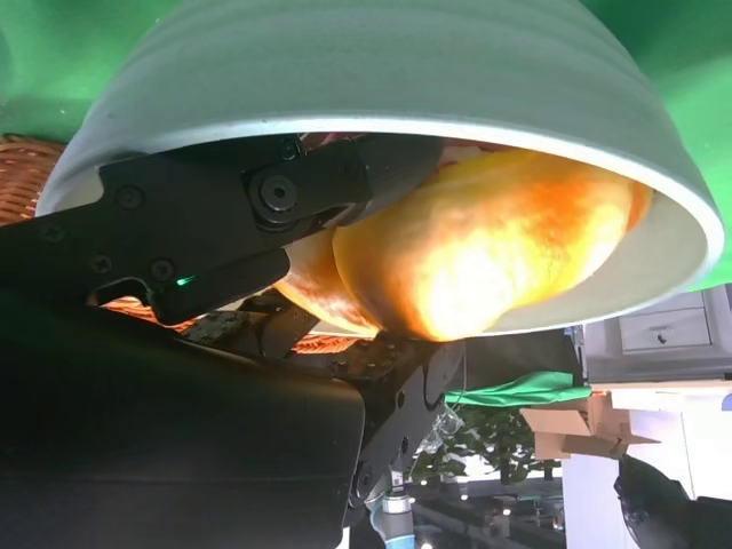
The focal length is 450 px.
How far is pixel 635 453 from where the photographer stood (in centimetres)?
218.1

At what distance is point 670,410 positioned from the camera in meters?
1.93

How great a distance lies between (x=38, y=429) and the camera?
0.05 meters

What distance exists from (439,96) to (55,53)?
17.3cm

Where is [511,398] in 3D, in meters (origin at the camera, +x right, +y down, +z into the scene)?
(0.347, 0.311, 1.103)

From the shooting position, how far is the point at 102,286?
65 millimetres

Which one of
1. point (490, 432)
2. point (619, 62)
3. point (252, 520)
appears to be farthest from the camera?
point (490, 432)

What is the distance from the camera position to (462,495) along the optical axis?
564.5cm

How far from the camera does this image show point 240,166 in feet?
0.25

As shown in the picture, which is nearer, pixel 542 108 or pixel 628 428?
pixel 542 108

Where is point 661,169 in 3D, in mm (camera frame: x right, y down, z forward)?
(50, -18, 76)

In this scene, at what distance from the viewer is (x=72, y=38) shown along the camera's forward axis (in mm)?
163

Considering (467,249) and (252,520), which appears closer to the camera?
(252,520)

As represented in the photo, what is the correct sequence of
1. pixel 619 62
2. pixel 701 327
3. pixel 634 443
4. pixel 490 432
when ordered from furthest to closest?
pixel 490 432
pixel 634 443
pixel 701 327
pixel 619 62

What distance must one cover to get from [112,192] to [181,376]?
0.03 meters

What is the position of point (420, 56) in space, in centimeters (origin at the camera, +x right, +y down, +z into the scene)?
(0.8, -3.6, 7.4)

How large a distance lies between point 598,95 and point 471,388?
1028 millimetres

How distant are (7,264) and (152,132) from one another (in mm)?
28

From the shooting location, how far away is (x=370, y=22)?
0.252ft

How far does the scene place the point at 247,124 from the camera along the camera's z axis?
66 millimetres

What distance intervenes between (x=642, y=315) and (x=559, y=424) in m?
0.67

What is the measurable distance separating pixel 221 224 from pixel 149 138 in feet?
0.06

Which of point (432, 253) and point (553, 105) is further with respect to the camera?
point (432, 253)
